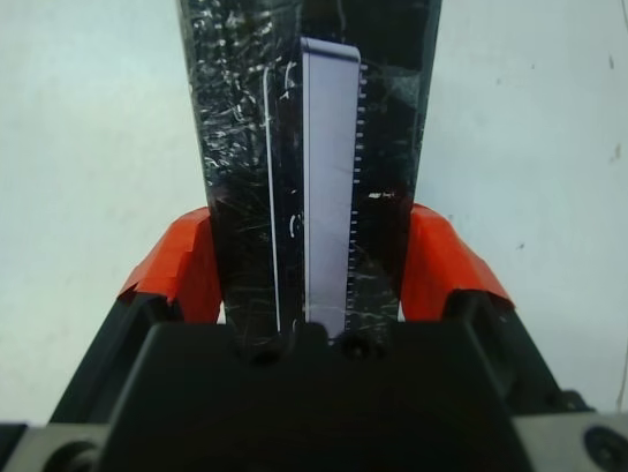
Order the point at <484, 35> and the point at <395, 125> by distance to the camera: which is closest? the point at <395, 125>
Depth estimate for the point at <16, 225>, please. 14.8cm
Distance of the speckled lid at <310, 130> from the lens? 9.4cm
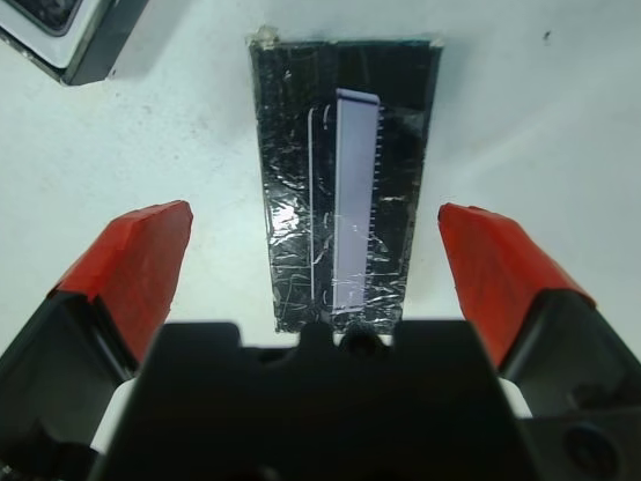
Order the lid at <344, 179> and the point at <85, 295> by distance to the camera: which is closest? the point at <85, 295>
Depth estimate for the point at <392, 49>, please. 10.5cm
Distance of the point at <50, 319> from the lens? 6.5cm
